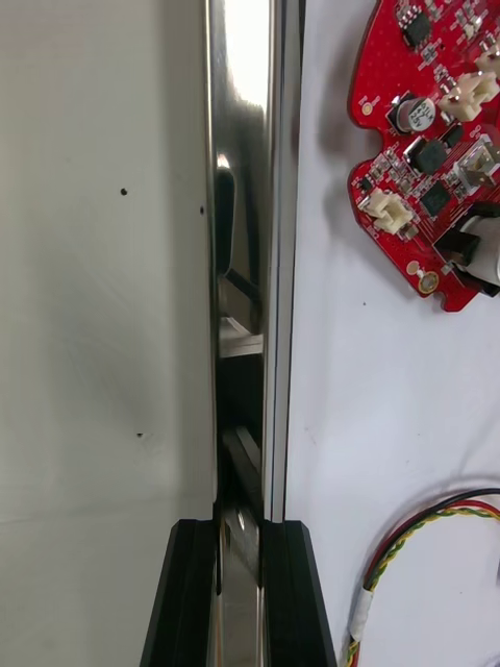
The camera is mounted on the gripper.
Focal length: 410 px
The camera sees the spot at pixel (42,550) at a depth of 12.2 cm.
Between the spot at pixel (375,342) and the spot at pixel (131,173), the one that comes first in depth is the spot at pixel (131,173).
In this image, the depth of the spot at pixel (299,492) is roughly 12.9 cm.
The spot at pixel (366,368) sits 11.9 cm from the camera.
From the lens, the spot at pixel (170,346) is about 10.7 cm away.
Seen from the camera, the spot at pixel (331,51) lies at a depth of 9.1 cm.
